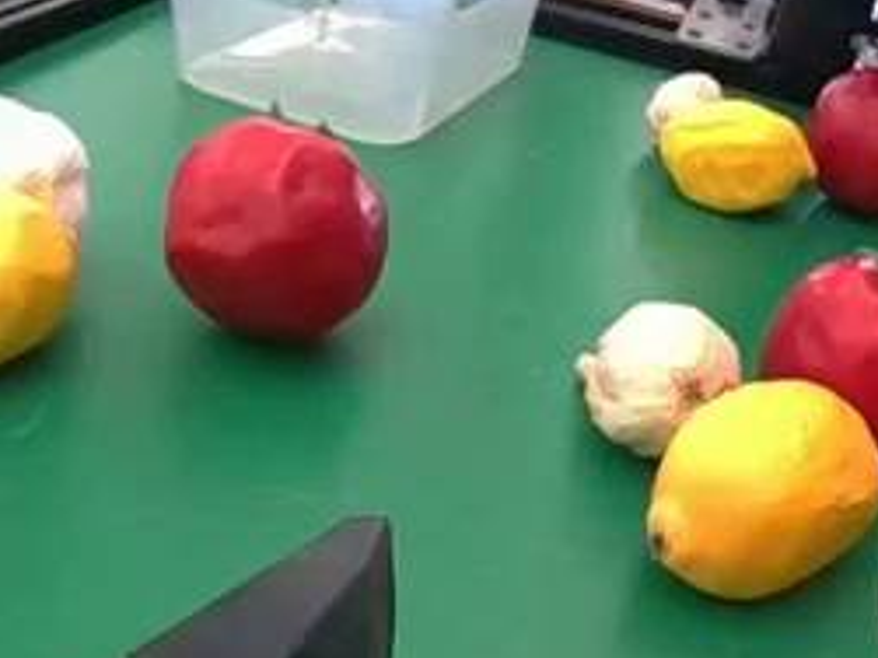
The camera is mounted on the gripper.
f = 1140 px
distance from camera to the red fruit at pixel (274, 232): 33 centimetres
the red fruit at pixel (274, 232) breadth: 7 centimetres
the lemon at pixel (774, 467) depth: 29 centimetres
